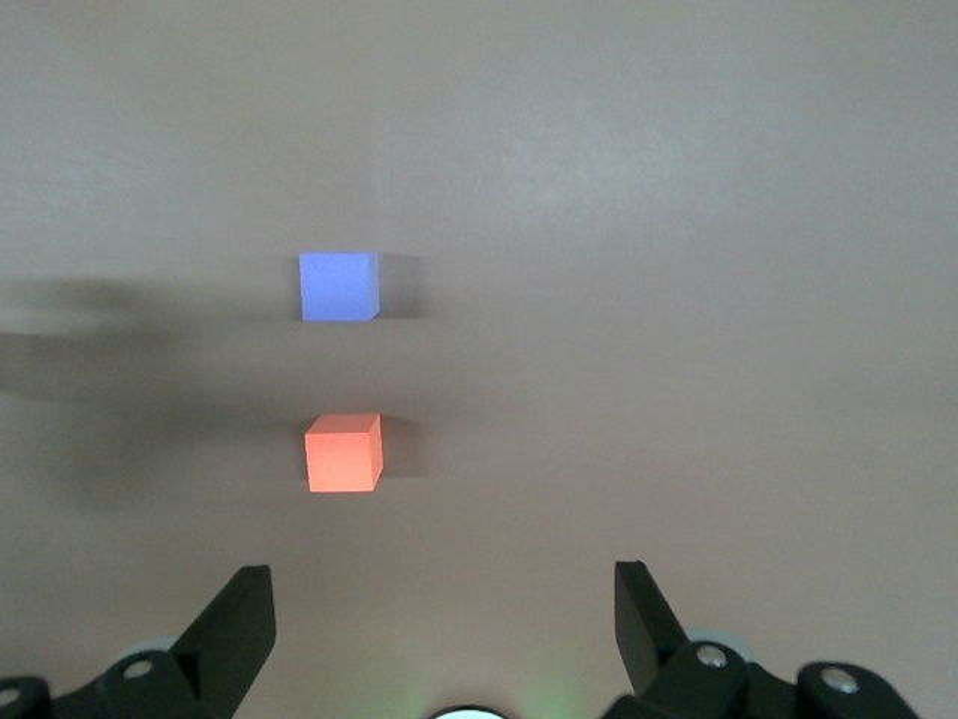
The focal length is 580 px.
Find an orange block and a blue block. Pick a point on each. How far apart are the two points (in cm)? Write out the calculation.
Orange block: pixel (345, 442), depth ≈ 54.7 cm
Blue block: pixel (337, 280), depth ≈ 51.3 cm
Offset across the image ≈ 14.8 cm
Depth offset = 54.7 - 51.3 = 3.4 cm
Distance = √(offset across the image² + depth offset²) = √(14.8² + 3.4²) = 15.2 cm
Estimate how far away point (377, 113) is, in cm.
53.5
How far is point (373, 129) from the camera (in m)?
0.54
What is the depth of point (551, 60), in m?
0.52
